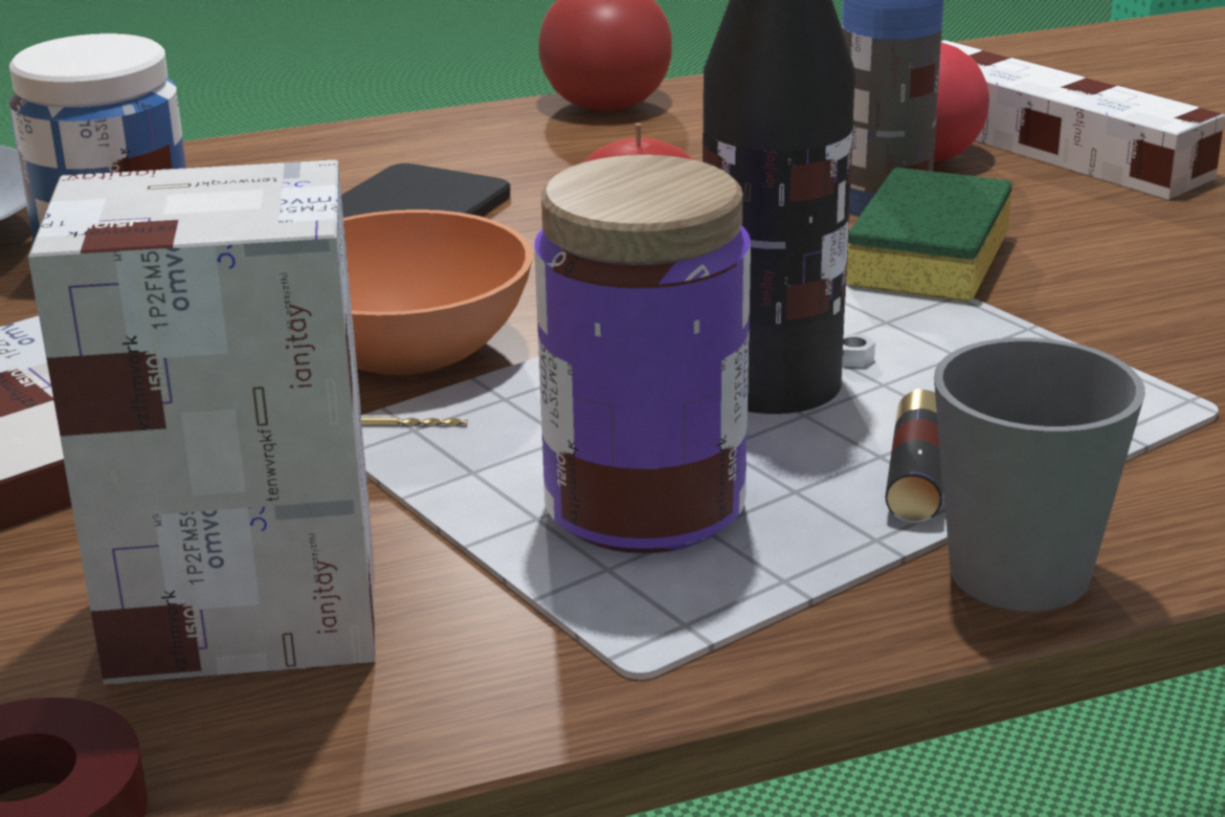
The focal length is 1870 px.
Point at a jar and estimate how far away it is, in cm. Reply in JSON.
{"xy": [643, 351], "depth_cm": 63.6}
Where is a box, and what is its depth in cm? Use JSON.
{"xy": [1098, 127], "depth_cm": 100.6}
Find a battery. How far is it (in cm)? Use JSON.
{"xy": [915, 460], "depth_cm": 69.6}
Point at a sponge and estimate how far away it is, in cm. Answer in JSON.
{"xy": [929, 233], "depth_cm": 87.4}
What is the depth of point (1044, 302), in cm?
87.6
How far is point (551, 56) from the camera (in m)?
1.103
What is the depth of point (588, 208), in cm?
63.3
